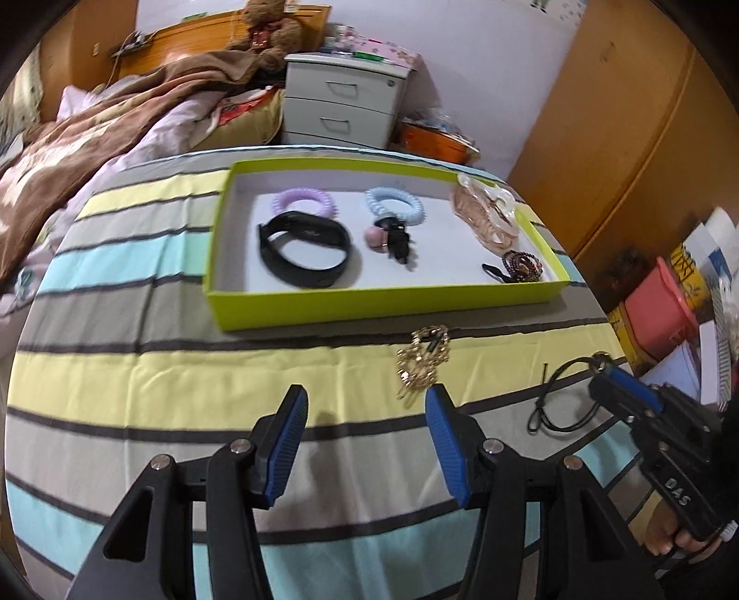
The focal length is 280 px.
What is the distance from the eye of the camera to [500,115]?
981 millimetres

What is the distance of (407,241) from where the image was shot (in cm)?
20.3

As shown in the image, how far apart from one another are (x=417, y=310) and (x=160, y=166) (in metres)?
0.330

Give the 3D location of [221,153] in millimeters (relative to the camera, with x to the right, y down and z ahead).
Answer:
(-169, -194, 263)

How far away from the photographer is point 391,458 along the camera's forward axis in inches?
5.17

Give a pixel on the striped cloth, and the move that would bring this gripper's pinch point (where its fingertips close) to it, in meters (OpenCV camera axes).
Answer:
(139, 369), offset (-0.128, -0.005, -0.009)

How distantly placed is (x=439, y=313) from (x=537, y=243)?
147 millimetres

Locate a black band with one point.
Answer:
(303, 249)

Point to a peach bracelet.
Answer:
(485, 215)

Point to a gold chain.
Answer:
(423, 360)

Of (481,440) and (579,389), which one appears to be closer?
(481,440)

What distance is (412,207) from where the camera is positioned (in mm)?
255

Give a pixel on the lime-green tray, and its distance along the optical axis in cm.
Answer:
[384,303], 16.0 cm

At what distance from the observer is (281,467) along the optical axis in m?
0.075

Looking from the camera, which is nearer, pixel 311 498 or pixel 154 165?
pixel 311 498

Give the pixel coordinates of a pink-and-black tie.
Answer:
[390,236]

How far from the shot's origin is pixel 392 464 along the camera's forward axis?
13.0 cm

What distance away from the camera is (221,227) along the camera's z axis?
6.52 inches

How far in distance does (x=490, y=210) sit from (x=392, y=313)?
14.4 cm

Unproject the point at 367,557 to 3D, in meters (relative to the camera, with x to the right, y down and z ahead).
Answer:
(0.001, 0.114, 0.099)

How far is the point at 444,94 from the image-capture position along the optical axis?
3.184 feet

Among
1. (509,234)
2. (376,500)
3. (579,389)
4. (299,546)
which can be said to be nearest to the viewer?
(299,546)

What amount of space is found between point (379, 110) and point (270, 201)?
31.14 inches
